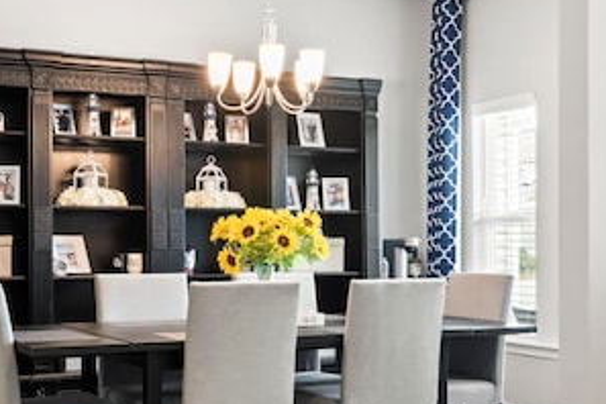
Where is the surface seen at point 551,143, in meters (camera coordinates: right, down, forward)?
(1.55, -0.36, 6.26)

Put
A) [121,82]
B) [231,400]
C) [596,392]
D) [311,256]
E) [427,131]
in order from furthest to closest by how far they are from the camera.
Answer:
[427,131] > [121,82] > [311,256] > [231,400] > [596,392]

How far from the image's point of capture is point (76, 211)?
6.12m

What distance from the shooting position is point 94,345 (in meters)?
3.68

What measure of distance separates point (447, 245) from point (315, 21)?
5.95 feet

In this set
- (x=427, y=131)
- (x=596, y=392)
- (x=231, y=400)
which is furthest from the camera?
(x=427, y=131)

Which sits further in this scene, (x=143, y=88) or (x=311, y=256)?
(x=143, y=88)

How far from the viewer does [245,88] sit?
5.08 metres

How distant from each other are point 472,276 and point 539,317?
3.97 ft

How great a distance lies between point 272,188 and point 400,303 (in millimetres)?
2491

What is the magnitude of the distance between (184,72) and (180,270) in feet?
4.04

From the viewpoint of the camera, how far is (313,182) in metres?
6.80

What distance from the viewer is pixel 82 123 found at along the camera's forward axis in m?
6.05

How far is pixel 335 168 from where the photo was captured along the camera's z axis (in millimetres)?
7036

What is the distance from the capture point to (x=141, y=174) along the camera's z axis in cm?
618

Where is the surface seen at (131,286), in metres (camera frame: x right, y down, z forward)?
(-0.86, 0.42, 4.86)

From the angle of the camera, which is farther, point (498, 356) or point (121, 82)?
point (121, 82)

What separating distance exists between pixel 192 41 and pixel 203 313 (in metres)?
3.23

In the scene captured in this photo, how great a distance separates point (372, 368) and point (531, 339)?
2599mm

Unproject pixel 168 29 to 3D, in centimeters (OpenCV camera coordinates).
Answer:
(-88, -112, 640)

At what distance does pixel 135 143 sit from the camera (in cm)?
622

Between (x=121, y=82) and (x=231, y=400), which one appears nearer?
(x=231, y=400)

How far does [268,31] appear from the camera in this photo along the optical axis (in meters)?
4.96
